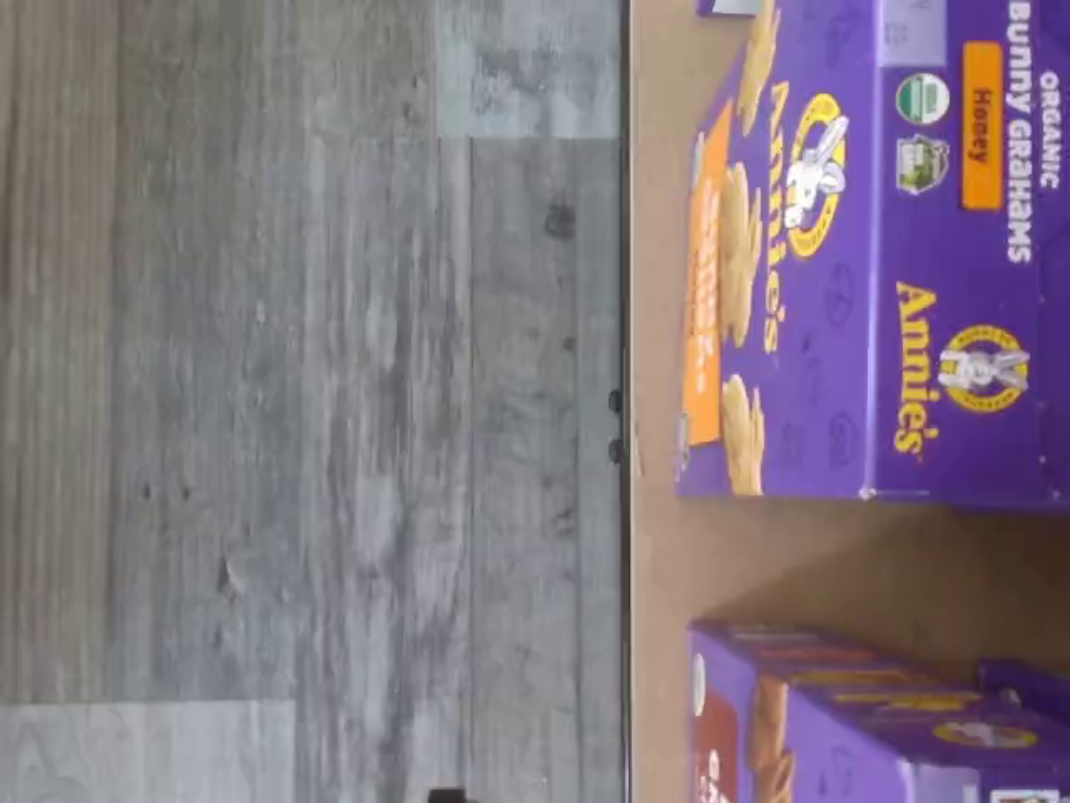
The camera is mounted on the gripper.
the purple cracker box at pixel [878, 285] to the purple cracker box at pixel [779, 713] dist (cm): 12.1
